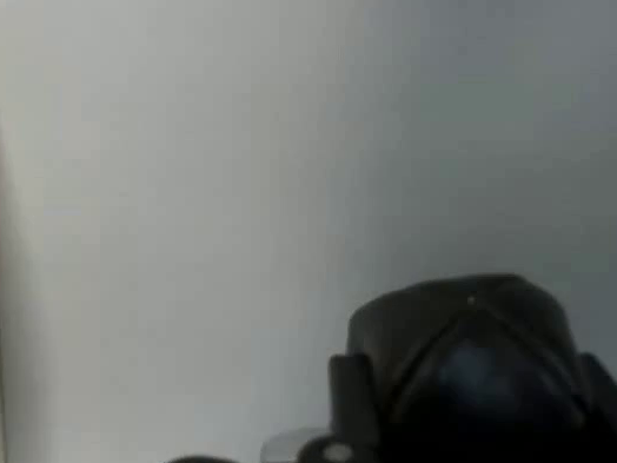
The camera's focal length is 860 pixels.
Checking the spot at (177, 452) against the spot at (138, 8), the one with less depth is the spot at (138, 8).
The distance from the camera to the spot at (13, 355) is twenty-two centimetres.
Measured from the camera, the spot at (33, 132) is twenty centimetres away.
